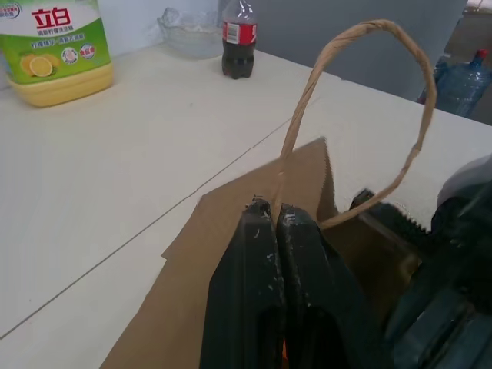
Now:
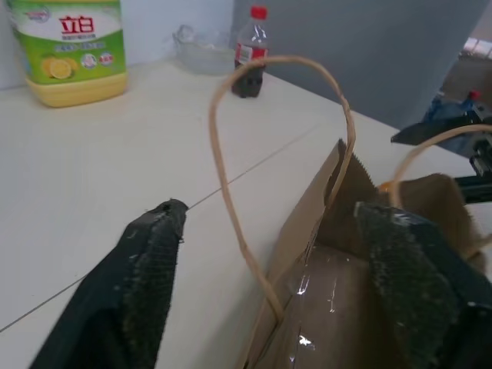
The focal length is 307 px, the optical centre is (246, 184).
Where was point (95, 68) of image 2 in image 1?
[77, 62]
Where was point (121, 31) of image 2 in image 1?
[99, 20]
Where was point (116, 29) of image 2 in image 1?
[94, 18]
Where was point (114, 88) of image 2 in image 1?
[101, 81]
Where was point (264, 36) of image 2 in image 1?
[251, 11]
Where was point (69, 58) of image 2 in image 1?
[49, 54]
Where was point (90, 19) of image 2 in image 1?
[64, 10]
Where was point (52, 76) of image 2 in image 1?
[34, 75]
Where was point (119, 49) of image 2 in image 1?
[100, 40]
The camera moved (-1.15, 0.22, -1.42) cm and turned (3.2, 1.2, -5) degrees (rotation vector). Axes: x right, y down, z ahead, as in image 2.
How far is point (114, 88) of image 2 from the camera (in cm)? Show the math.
Match in image 1: (101, 81)
Lens distortion: small
Without the rotation = (101, 81) rotated by (-3.2, -1.2, 5) degrees = (105, 87)
Shift in x = 105 - 114 = -9 px, too small to triangulate
Depth ≈ 52.2 cm
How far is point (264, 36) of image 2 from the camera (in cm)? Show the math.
Match in image 1: (251, 11)
Lens distortion: small
Without the rotation = (251, 11) rotated by (-3.2, -1.2, 5) degrees = (258, 34)
Shift in x = 258 - 264 = -6 px, too small to triangulate
Depth ≈ 56.2 cm
